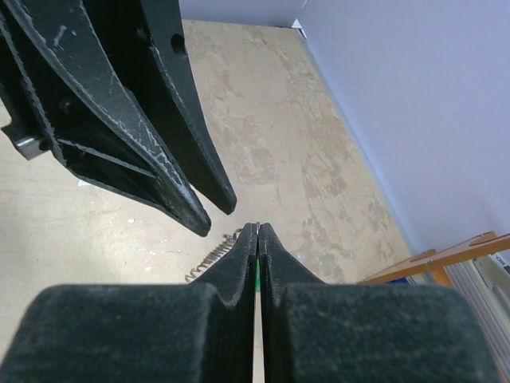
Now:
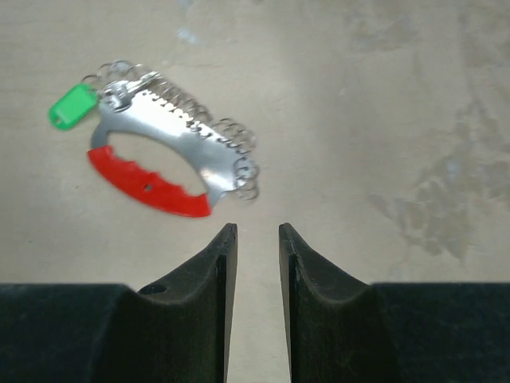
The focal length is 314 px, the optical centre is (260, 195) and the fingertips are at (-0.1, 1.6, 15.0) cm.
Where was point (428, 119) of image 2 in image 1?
[285, 226]
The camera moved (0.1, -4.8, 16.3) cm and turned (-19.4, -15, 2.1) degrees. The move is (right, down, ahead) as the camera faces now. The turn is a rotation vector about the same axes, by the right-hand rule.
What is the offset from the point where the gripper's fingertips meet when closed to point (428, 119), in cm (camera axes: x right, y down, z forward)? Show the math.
Match in image 1: (285, 226)
Lens distortion: small
Without the rotation = (285, 226) rotated by (19.4, 15, -2.1) degrees = (373, 113)
Parallax in x = 373 - 428 = -55 px
Pixels from centre = 373 - 260 = 113 px
Depth = (focal length * move right - pixels from centre * move ahead) / parallax = (314 * 0.1 - 113 * 16.3) / (-55) = (31.4 - 1841.9) / (-55) = -1810.5 / (-55) = 32.9 cm
Right of the camera ≈ 17.8 cm
Down from the camera ≈ -8.1 cm
Offset = (right, down, depth) - fingertips = (17.8, -8.1, 32.9) - (-0.1, 1.6, 15.0) = (17.9, -9.7, 17.9) cm
Would the fingertips close on that exact spot? no
